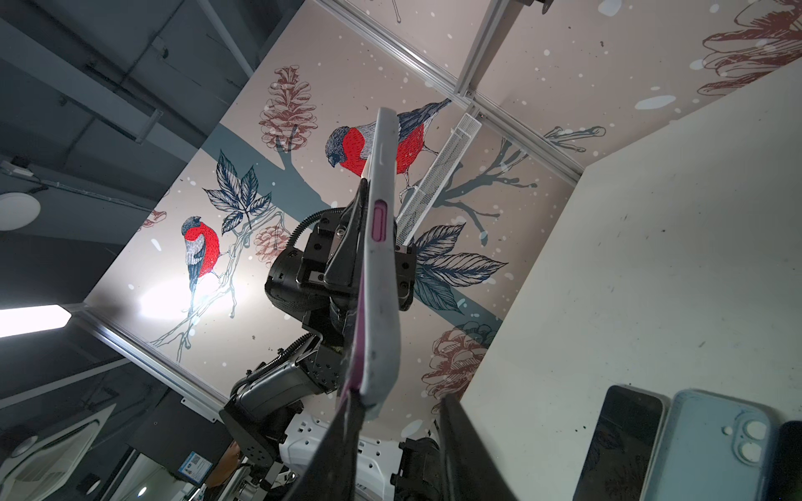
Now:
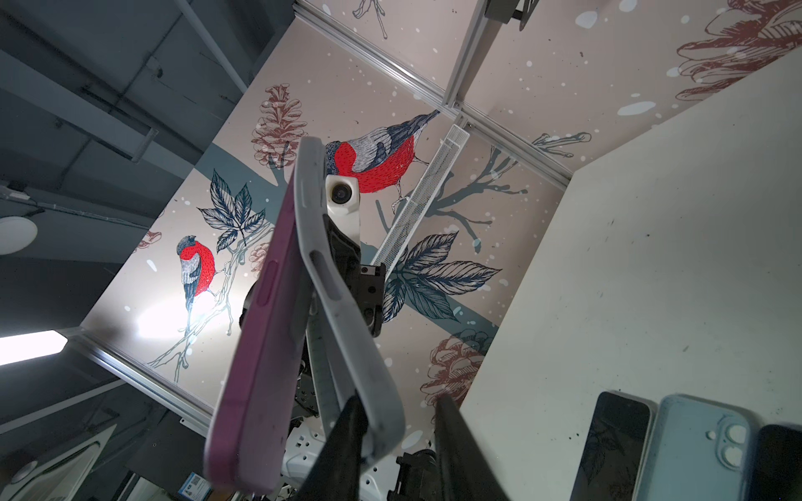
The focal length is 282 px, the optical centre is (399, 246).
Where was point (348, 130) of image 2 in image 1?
[357, 116]
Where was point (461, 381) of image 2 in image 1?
[463, 373]
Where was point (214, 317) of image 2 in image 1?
[217, 299]
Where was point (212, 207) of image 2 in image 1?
[218, 188]
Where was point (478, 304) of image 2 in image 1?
[482, 297]
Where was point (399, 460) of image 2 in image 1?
[401, 445]
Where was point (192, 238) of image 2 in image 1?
[197, 219]
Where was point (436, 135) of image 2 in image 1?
[447, 125]
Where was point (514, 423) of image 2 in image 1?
[517, 415]
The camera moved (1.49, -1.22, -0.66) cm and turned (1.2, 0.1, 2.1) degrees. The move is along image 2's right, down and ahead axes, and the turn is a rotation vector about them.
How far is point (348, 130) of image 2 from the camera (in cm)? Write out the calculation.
Same point in image 1: (357, 116)
Lens distortion: small, but non-square pixels can throw off triangulation
Depth ~ 83.5 cm
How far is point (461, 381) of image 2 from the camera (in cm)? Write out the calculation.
Same point in image 1: (463, 373)
Lens distortion: small
With the camera's turn undone = (463, 373) rotated by (-1.2, -0.1, -2.1) degrees = (468, 378)
Shift in x = 468 - 461 = 7 px, too small to triangulate
Depth ~ 77.9 cm
